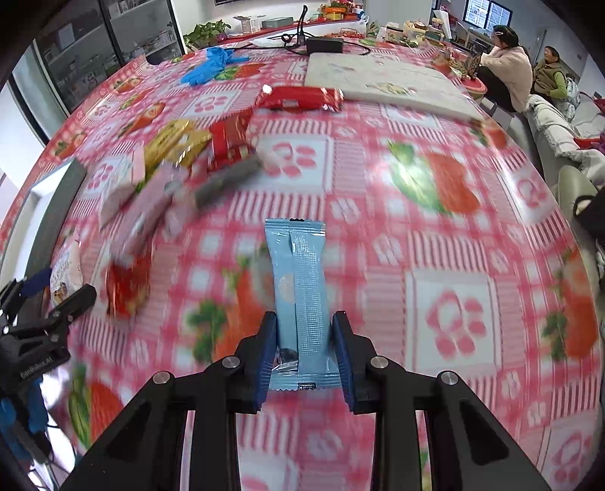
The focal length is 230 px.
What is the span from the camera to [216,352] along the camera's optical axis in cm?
12.1

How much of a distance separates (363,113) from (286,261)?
0.192m

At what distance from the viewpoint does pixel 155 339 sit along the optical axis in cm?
12.3

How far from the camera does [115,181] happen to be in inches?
6.06

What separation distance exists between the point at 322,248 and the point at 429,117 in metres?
0.228

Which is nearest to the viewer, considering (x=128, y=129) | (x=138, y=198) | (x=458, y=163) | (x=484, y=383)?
(x=484, y=383)

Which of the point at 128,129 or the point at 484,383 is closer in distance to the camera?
the point at 484,383

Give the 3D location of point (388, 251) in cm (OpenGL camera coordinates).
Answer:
(5.3, 0.4, -14.2)

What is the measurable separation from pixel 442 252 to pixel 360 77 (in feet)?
0.838

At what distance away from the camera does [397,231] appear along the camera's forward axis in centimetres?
14.8

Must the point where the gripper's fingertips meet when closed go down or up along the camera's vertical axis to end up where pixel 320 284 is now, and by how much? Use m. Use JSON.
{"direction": "up", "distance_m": 0.023}

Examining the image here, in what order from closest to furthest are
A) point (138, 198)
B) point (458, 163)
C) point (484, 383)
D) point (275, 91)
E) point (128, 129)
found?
point (484, 383)
point (138, 198)
point (458, 163)
point (275, 91)
point (128, 129)

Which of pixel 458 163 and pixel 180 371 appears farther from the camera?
pixel 458 163

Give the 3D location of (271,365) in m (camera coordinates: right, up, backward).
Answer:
(-0.014, -0.046, -0.091)

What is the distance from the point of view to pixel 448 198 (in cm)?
15.8

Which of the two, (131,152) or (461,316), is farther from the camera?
(131,152)

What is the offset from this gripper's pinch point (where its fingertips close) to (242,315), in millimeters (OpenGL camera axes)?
(-37, 3, 0)

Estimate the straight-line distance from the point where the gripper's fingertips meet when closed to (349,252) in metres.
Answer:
0.050

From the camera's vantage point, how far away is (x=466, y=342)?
0.374 ft

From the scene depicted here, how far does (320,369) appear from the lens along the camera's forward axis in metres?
0.104

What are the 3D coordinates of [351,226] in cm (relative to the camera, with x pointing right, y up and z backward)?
(3.1, 2.1, -15.1)

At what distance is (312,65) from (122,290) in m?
0.359

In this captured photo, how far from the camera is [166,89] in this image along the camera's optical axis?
290mm

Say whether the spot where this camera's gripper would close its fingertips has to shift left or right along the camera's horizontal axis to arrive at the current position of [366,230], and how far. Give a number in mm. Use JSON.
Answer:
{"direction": "right", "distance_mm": 40}

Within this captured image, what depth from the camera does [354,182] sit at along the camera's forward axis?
166mm

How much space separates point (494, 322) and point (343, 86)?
0.283m

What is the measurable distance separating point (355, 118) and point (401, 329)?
0.669 feet
